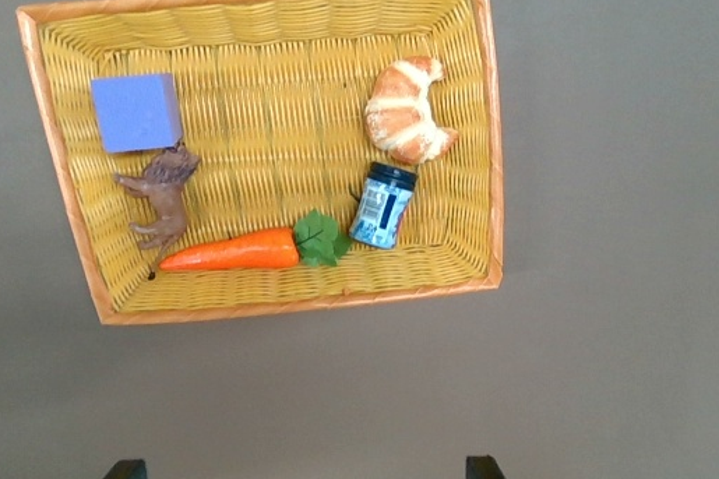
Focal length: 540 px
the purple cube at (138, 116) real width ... 7 centimeters
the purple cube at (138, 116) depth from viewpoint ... 46 centimeters
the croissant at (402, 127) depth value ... 49 centimeters
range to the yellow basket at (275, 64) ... 51 centimeters
